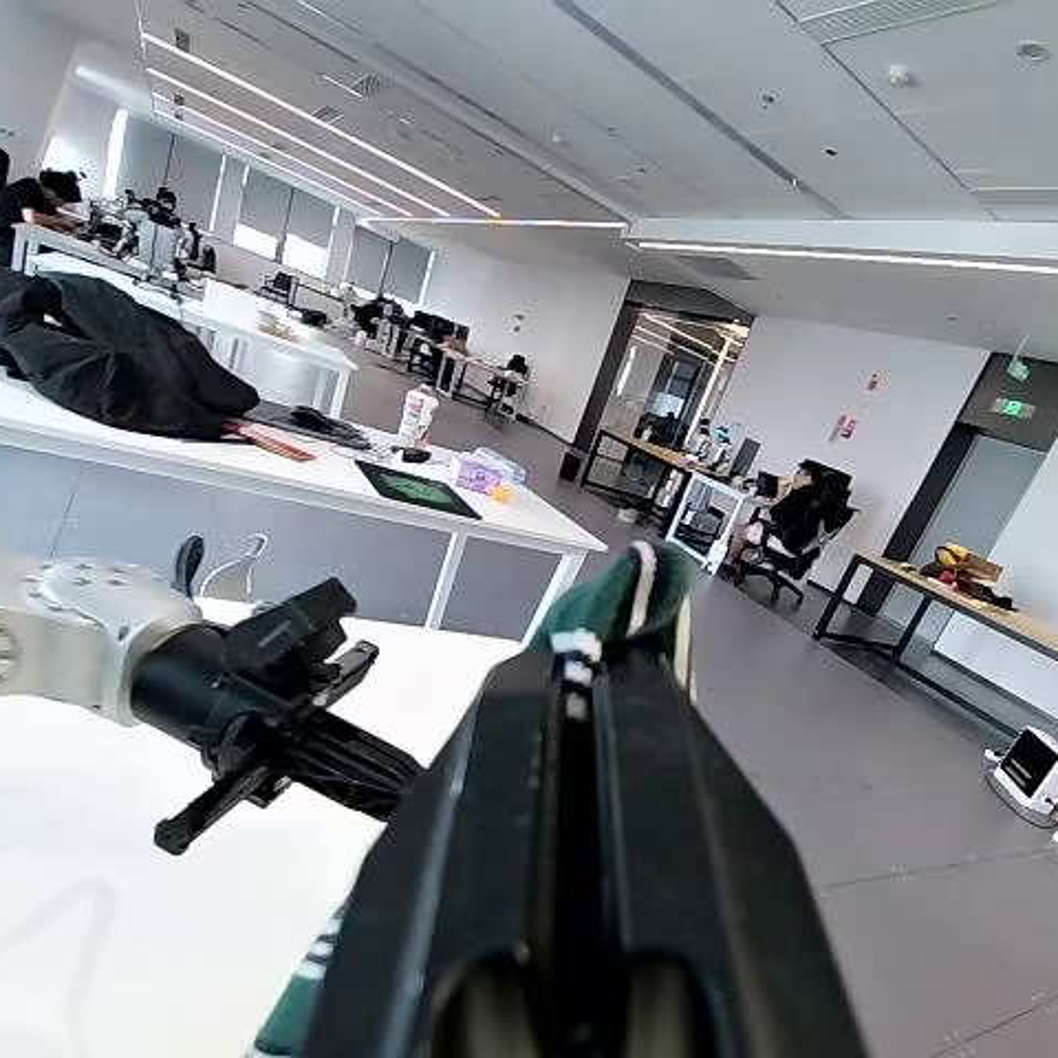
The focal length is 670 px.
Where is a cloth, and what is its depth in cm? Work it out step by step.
Position in the image: (102, 353)
Edge pixels: (78, 413), (140, 306)
Size in pixels = sqrt((140 - 78)^2 + (413 - 306)^2) = 124 px
Real size: about 18.6 cm
Depth = focal length * real size / size in pixels = 670 * 18.6 / 124 = 100.5 cm
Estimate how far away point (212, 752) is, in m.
0.294
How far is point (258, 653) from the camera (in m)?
0.303
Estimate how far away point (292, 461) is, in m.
1.079
